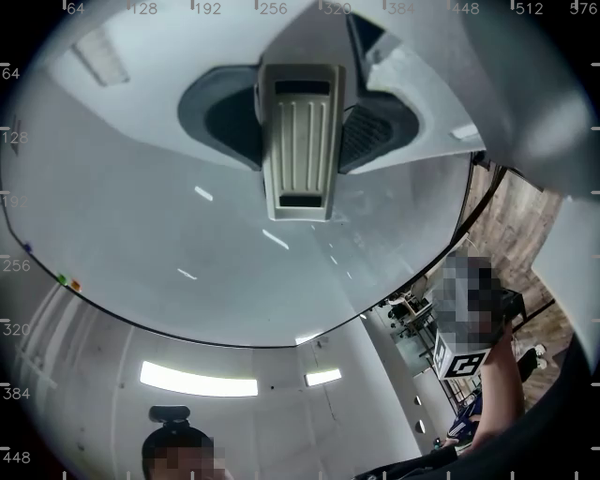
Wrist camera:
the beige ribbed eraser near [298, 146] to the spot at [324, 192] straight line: 0.035 metres
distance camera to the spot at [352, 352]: 3.366 metres
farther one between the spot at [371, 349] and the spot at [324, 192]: the spot at [371, 349]
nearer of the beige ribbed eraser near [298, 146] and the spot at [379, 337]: the beige ribbed eraser near [298, 146]
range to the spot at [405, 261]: 0.333 metres
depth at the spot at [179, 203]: 0.110 metres
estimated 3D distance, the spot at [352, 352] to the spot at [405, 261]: 4.566 metres
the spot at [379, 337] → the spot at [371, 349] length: 0.757 metres
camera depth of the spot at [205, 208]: 0.122 metres
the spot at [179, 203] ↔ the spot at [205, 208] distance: 0.027 metres
